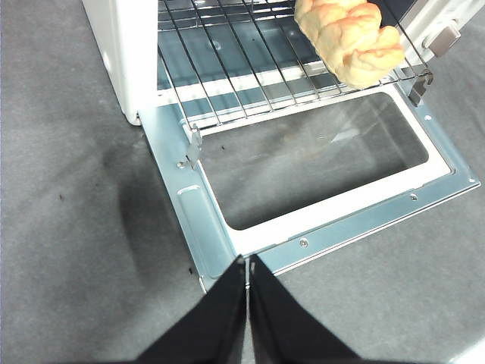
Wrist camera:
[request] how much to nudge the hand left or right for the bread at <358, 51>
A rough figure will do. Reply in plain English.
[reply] With respect to the gripper tips, the lateral displacement of the bread at <358, 51> is 9 cm to the right.
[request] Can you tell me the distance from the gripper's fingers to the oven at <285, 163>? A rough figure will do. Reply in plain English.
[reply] The oven at <285, 163> lies roughly 23 cm from the fingertips.
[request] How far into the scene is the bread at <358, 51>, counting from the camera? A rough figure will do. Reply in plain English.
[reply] From the lens, the bread at <358, 51> is about 28 cm away.
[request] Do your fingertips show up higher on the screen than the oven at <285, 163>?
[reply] No.
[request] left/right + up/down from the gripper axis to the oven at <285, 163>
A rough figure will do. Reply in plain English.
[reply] The sideways and vertical offset from the gripper's axis to the oven at <285, 163> is 4 cm to the right and 3 cm down.
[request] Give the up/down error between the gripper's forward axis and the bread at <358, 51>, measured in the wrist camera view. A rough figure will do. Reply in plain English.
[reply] In the wrist view, the vertical jog that puts the tool tip in line with the bread at <358, 51> is 7 cm up.
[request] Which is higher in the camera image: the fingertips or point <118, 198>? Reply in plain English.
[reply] In the camera image, point <118, 198> appears higher than the fingertips.
